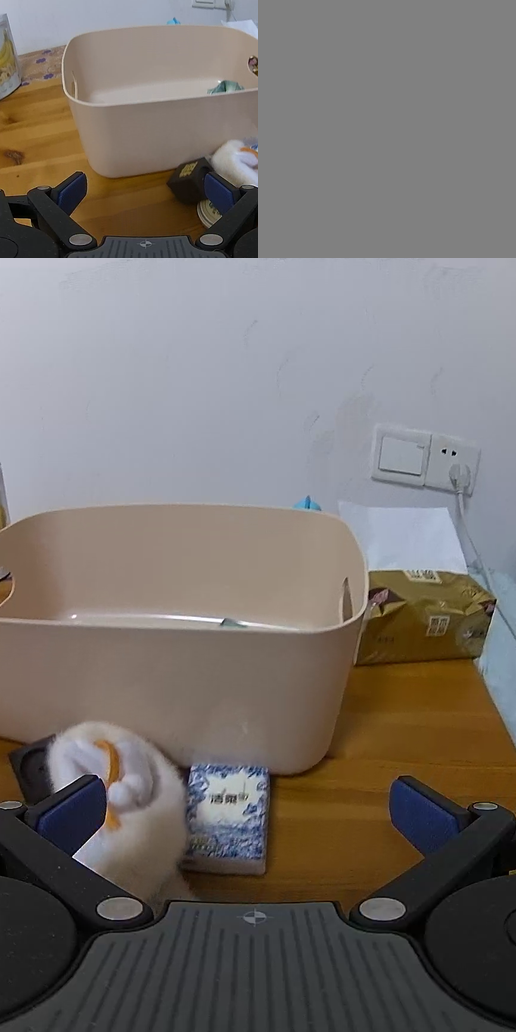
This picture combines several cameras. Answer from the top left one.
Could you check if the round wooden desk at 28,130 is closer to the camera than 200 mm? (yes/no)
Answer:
No.
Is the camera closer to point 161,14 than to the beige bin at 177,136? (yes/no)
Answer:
No.
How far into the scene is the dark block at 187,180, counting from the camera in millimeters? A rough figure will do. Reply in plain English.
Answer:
Its depth is about 204 mm.
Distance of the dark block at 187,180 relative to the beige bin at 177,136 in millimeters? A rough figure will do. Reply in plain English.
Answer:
~44 mm
